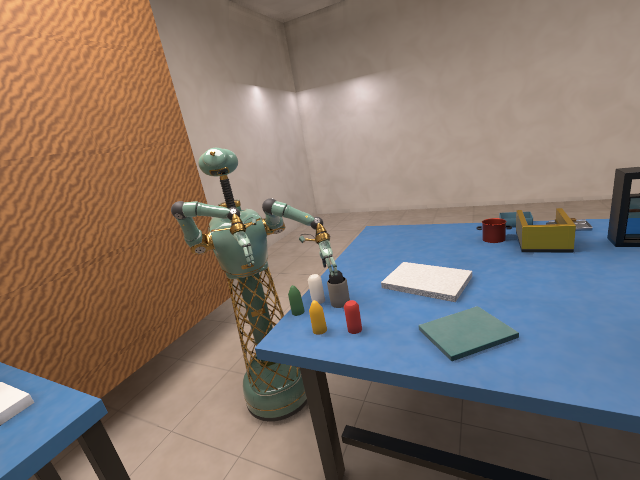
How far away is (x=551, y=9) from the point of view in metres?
3.792

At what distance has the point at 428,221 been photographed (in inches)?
180.89

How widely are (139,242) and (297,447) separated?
1.470 m

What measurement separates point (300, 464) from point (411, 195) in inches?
175.19

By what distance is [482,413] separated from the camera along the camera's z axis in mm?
1609

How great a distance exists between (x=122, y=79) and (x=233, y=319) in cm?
199.5

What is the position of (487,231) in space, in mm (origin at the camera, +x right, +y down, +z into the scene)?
(883, -45, 1686)

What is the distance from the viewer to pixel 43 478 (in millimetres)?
1539

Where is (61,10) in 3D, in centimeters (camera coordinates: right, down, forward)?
(-129.5, -115.0, 160.2)

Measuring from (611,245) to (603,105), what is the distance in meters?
3.661

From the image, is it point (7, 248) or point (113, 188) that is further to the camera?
point (113, 188)

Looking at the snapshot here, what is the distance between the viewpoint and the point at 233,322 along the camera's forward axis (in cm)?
286.0

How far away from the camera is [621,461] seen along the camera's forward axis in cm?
130.3

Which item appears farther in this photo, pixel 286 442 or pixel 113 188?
pixel 113 188

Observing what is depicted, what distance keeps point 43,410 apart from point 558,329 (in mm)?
1674

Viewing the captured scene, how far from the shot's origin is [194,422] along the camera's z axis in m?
1.866

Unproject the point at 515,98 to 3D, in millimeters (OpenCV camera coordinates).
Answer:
(2590, -1875, 4235)

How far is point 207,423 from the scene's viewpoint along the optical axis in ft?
6.047

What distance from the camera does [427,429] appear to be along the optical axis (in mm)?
1578

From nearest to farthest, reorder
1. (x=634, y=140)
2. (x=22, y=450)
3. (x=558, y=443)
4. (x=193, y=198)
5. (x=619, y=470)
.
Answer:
1. (x=22, y=450)
2. (x=619, y=470)
3. (x=558, y=443)
4. (x=193, y=198)
5. (x=634, y=140)

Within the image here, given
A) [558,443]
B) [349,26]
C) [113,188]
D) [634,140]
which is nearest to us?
[558,443]

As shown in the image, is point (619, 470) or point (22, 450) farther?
point (619, 470)

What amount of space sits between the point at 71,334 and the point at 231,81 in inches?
136.57
